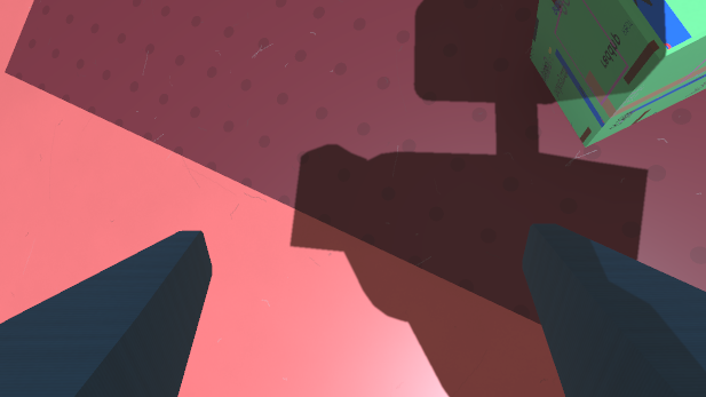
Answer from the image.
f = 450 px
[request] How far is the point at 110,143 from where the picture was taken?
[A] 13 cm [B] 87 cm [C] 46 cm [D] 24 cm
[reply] [D] 24 cm
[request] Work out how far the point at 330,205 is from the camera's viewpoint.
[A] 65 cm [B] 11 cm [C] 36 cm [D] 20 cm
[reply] [D] 20 cm
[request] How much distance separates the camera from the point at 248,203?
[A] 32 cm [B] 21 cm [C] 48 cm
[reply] [B] 21 cm
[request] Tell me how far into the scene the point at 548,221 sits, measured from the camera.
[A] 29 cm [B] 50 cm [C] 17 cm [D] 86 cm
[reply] [C] 17 cm
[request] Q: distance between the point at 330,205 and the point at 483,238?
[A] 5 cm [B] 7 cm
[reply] [B] 7 cm
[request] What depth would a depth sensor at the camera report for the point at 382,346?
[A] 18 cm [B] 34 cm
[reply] [A] 18 cm
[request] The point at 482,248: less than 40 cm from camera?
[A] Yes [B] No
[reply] [A] Yes
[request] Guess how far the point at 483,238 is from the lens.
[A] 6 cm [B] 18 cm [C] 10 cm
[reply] [B] 18 cm
